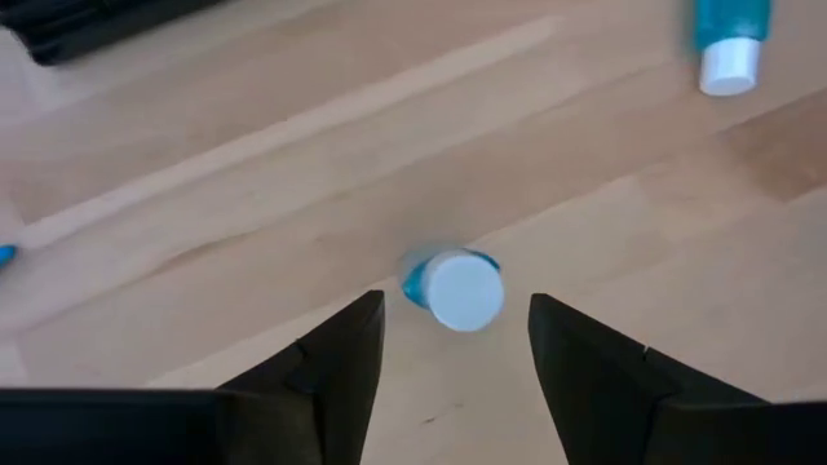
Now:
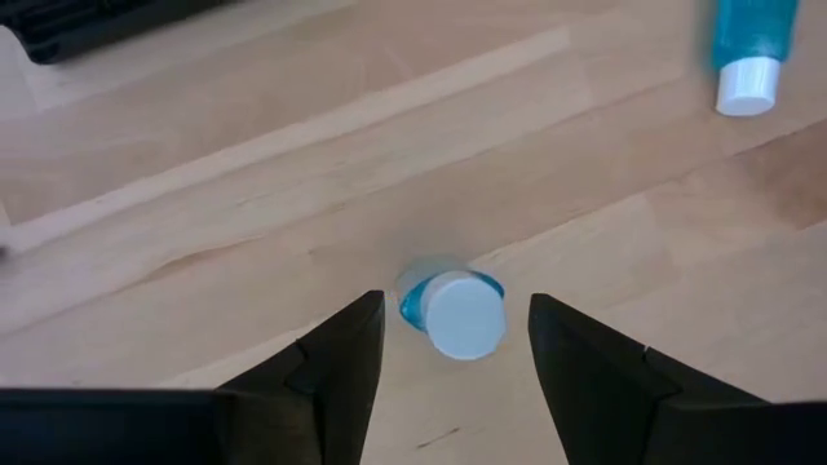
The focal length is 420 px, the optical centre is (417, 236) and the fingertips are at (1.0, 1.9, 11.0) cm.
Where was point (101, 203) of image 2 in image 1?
[108, 200]
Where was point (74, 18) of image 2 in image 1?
[74, 20]
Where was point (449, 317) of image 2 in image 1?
[449, 291]
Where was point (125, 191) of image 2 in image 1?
[132, 187]
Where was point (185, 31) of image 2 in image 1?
[181, 30]
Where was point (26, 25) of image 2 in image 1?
[29, 27]
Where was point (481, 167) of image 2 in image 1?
[478, 152]
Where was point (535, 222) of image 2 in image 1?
[532, 203]
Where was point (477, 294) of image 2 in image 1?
[475, 270]
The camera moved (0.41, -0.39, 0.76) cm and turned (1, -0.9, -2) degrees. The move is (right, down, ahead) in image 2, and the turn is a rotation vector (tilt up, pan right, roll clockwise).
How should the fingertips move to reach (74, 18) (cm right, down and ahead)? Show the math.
Match in image 1: (74, 20)
Lens distortion: small
Without the rotation = (74, 20) rotated by (-1, 0.9, 2) degrees = (95, 20)
Shift in x = 95 - 74 = 21 px
Pixels from centre = 95 - 417 = -322 px
Depth = (focal length * move right - pixels from centre * move ahead) / shift = (420 * 0.41 - (-322) * 0.76) / 21 = (172.2 - (-244.72)) / 21 = 416.92 / 21 = 19.9 cm
Right of the camera ≈ -16.5 cm
Down from the camera ≈ -10.5 cm
Offset = (right, down, depth) - fingertips = (-16.5, -10.5, 19.9) - (1.0, 1.9, 11.0) = (-17.5, -12.4, 8.9) cm
Between the fingers? no
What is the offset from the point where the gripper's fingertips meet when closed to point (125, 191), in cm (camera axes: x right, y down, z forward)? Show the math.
Match in image 1: (132, 187)
Lens distortion: small
Without the rotation = (132, 187) rotated by (-1, 0.9, 2) degrees = (144, 185)
Shift in x = 144 - 125 = 19 px
Pixels from centre = 144 - 417 = -273 px
Depth = (focal length * move right - pixels from centre * move ahead) / shift = (420 * 0.41 - (-273) * 0.76) / 19 = (172.2 - (-207.48)) / 19 = 379.68 / 19 = 20.0 cm
Right of the camera ≈ -14.1 cm
Down from the camera ≈ -2.2 cm
Offset = (right, down, depth) - fingertips = (-14.1, -2.2, 20.0) - (1.0, 1.9, 11.0) = (-15.1, -4.1, 9.0) cm
Between the fingers? no
